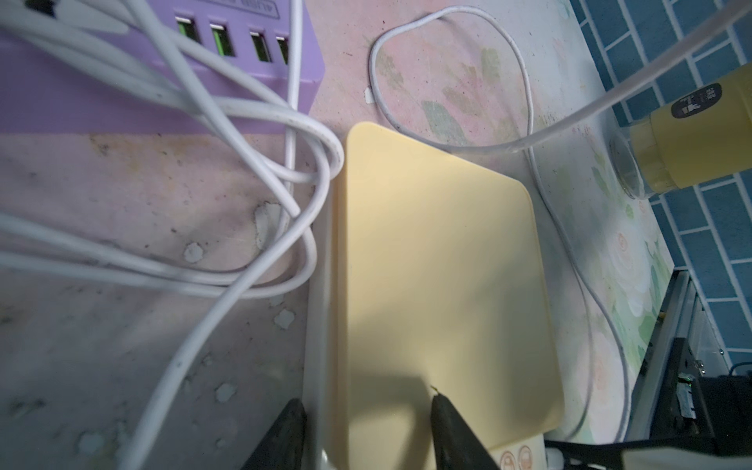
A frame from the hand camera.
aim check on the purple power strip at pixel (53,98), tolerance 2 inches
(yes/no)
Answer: no
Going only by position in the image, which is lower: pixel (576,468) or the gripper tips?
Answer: pixel (576,468)
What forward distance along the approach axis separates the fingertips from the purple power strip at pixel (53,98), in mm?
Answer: 21
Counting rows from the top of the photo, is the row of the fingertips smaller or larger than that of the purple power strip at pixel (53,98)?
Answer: larger
